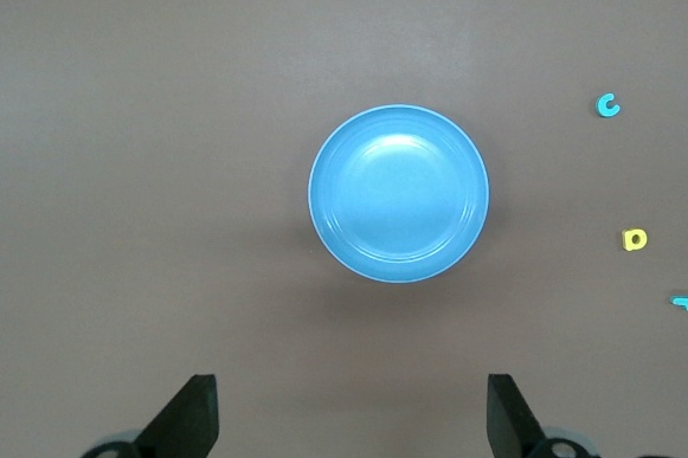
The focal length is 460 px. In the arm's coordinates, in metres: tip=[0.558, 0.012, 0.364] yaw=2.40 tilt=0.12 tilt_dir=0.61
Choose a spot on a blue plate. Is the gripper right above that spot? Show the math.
Blue plate: at (398, 188)
Going straight down, the gripper lands at: (382, 200)
Gap right in the picture ~ 0.019 m
Gap up in the picture ~ 0.012 m
Picture right, in the arm's axes = (cos(yaw), sin(yaw)) = (cos(2.40), sin(2.40)) = (-0.737, 0.675)
Picture up, in the arm's axes = (-sin(yaw), cos(yaw)) = (-0.675, -0.737)
Move = gap right * picture right + gap up * picture up = 0.019 * (-0.737, 0.675) + 0.012 * (-0.675, -0.737) = (-0.022, 0.004) m
Target = tip + move = (0.558, 0.012) + (-0.022, 0.004) = (0.536, 0.016) m
Length of the move = sqrt((-0.022)**2 + 0.004**2) = 0.022 m
Lined up (within 0.02 m)? 0.022 >= 0.02, so no
